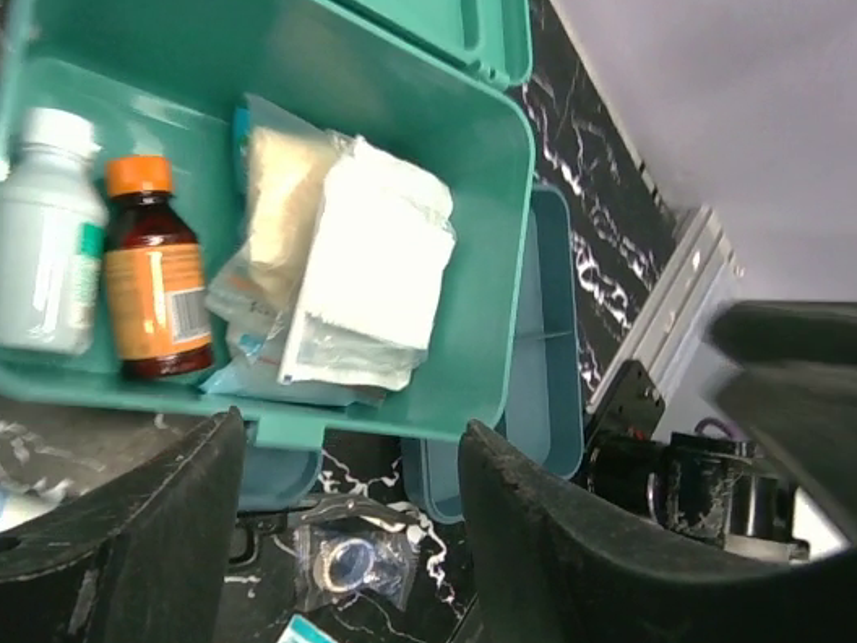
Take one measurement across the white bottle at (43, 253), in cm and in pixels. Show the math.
Real size ≈ 9.9 cm
Opposite edges: (32, 349), (62, 110)
Size in pixels = √((62 - 32)² + (349 - 110)²) = 241 px
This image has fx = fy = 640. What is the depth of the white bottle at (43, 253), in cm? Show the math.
Depth = focal length · real size / size in pixels = 640 · 9.9 / 241 = 26.3 cm
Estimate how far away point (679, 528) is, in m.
0.427
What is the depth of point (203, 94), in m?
0.319
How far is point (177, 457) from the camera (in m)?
0.110
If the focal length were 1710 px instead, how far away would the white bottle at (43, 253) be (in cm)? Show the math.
Depth = focal length · real size / size in pixels = 1710 · 9.9 / 241 = 70.2 cm
